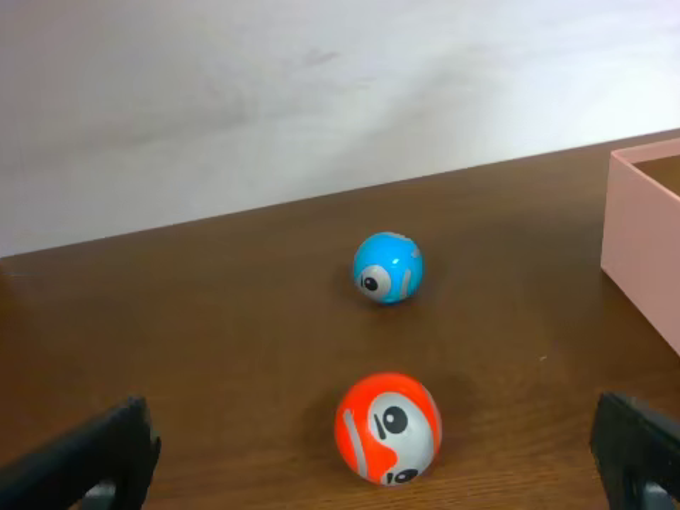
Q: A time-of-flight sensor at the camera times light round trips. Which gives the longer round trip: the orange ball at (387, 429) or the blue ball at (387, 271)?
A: the blue ball
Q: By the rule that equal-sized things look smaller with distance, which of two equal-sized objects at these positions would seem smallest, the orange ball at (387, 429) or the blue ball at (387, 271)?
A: the blue ball
